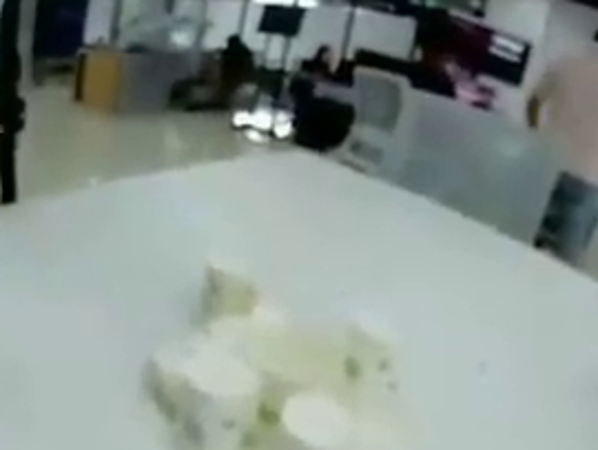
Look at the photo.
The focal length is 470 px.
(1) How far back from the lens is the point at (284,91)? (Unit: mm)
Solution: 5382mm
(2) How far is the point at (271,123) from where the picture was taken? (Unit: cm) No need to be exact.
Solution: 527cm
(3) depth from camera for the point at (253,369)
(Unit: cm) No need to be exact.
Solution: 31cm
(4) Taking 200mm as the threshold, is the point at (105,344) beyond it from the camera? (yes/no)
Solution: yes
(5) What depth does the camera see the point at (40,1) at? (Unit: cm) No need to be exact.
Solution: 493cm
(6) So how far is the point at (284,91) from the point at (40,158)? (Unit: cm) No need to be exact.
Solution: 291cm
